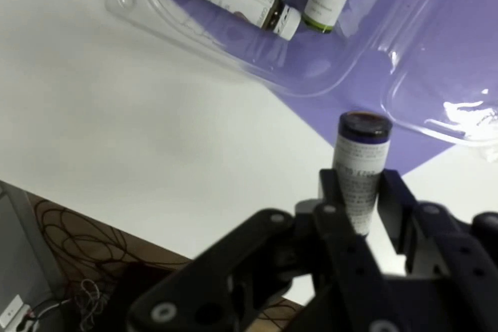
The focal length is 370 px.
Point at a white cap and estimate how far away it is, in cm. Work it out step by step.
Pixel: (286, 26)
Edge pixels: (281, 37), (295, 9)
Size in pixels = √((295 − 281)² + (37 − 9)²) = 31 px
Real size ≈ 2.2 cm
Depth = focal length × real size / size in pixels = 370 × 2.2 / 31 = 26.3 cm
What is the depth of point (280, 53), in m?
0.288
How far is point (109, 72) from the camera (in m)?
0.315
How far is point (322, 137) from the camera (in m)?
0.331
